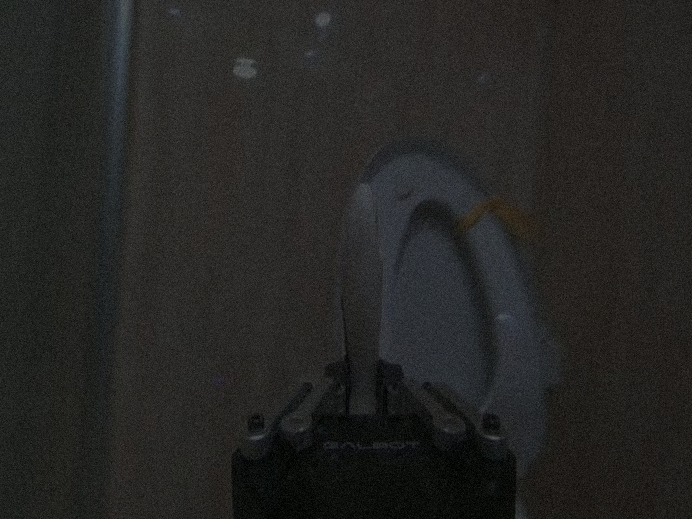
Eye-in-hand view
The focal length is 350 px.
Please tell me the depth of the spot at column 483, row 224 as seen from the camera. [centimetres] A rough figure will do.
around 66 centimetres
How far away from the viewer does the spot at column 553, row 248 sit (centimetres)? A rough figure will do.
around 96 centimetres
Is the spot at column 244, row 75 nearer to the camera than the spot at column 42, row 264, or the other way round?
the spot at column 42, row 264
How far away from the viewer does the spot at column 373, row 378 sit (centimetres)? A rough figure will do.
around 19 centimetres
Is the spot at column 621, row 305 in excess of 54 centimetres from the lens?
yep
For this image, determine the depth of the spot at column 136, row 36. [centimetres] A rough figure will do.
around 72 centimetres
